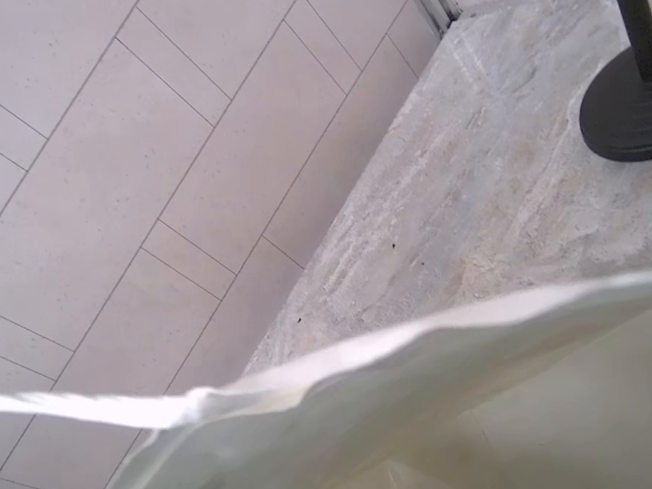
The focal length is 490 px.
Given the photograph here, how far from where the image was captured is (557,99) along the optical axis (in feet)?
1.59

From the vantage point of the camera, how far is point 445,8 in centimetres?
71.7

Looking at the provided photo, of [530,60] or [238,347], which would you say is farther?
[238,347]

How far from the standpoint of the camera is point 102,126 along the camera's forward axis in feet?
1.77

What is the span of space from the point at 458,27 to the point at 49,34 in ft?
1.55

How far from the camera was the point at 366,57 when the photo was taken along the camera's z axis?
695 mm

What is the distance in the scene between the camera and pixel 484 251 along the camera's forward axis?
1.458 feet

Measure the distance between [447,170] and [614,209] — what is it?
0.612ft

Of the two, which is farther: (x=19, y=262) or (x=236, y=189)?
(x=236, y=189)

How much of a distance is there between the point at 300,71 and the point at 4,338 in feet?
1.48

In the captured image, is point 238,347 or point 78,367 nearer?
point 78,367

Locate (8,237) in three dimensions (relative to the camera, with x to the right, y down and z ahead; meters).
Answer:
(-0.331, -0.004, 0.508)

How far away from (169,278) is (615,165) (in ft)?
1.57

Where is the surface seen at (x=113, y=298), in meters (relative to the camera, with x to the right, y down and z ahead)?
(-0.252, 0.063, 0.571)

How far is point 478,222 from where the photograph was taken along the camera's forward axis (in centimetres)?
46.8

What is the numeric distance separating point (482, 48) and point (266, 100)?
0.26 m

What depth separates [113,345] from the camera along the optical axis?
1.900 ft

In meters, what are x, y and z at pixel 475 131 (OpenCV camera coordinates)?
(0.157, -0.107, 0.538)

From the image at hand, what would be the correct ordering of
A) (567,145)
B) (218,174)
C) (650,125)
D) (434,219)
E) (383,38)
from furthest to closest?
(383,38)
(218,174)
(434,219)
(567,145)
(650,125)

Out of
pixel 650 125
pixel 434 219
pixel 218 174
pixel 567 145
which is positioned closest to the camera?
pixel 650 125

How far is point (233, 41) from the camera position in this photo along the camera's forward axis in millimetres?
599

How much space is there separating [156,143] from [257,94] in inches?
5.37

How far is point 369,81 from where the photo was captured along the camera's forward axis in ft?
2.31
